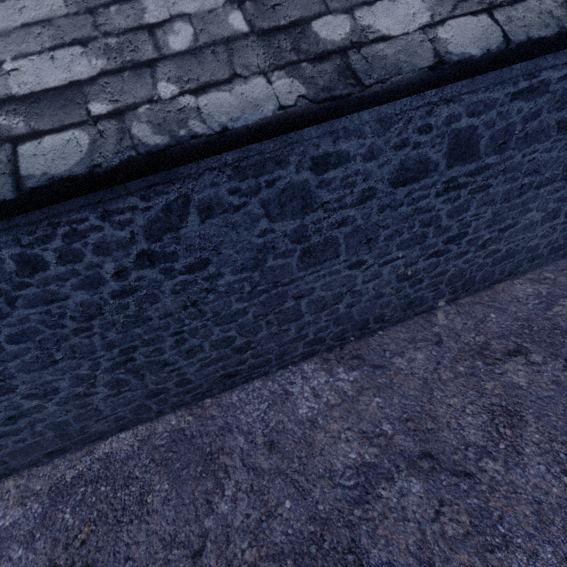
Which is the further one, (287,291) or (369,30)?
(287,291)

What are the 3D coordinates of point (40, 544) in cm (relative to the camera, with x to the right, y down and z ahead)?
(-239, 256, 278)

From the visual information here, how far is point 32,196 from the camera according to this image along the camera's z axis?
5.94 ft

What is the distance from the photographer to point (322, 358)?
3758 mm

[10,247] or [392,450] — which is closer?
[10,247]

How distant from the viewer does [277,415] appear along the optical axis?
3.28 metres

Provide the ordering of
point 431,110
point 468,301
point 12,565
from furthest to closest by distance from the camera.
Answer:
point 468,301 > point 12,565 > point 431,110

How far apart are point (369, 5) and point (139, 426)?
4832mm

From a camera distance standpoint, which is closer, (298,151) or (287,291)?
(298,151)

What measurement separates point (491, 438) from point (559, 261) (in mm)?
3150

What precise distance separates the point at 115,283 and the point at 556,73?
438cm

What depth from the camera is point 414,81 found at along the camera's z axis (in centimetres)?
208

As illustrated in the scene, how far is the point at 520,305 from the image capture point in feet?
12.3

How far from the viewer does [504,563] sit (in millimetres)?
2061

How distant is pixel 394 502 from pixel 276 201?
2808 mm

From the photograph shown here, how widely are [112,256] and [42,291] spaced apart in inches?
24.9

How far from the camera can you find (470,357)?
3330mm

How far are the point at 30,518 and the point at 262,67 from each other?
15.9ft

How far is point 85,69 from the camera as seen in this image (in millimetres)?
1960

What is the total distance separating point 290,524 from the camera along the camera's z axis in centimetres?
249

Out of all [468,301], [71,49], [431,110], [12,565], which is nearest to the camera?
[71,49]

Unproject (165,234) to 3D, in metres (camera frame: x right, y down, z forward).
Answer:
(-0.98, -0.41, 2.36)

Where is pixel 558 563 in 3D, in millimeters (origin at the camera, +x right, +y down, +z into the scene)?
(1948, 1980, 2008)
